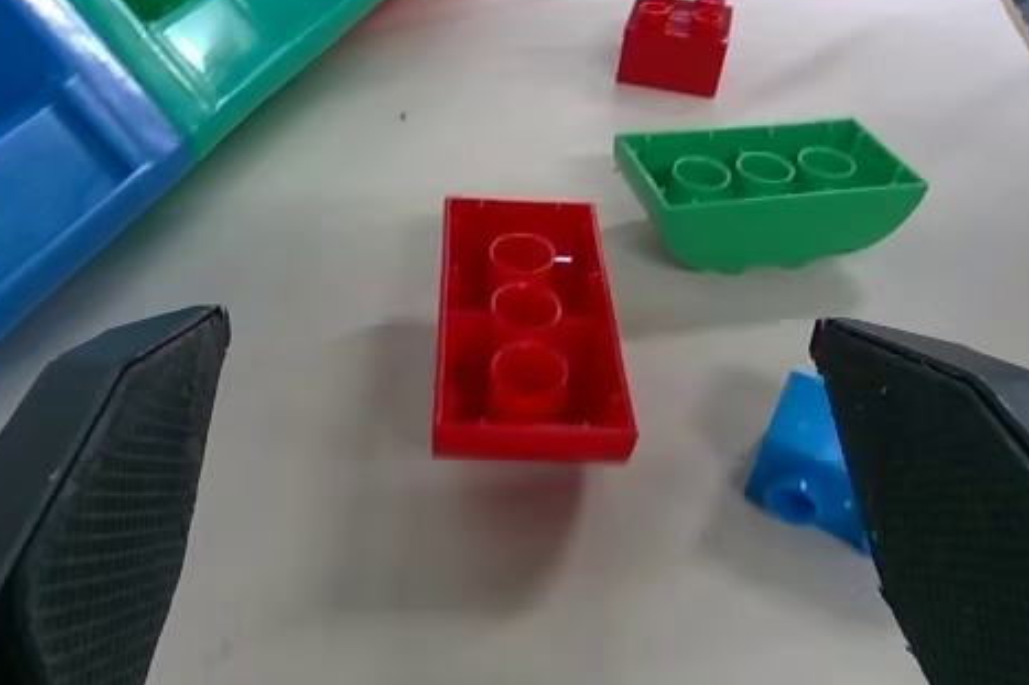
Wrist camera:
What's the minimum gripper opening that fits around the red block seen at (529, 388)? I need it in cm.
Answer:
3.1 centimetres
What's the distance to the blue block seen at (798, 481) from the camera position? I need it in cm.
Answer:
14.2 centimetres
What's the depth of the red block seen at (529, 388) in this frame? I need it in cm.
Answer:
15.0 centimetres
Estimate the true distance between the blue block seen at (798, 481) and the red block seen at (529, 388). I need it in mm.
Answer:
47 millimetres
